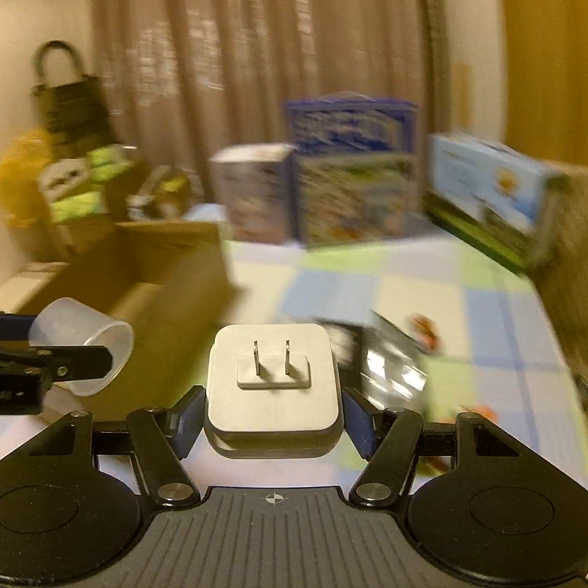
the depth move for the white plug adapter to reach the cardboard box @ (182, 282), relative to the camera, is farther
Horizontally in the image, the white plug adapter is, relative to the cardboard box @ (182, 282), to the right.
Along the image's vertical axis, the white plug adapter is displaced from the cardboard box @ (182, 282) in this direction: down.
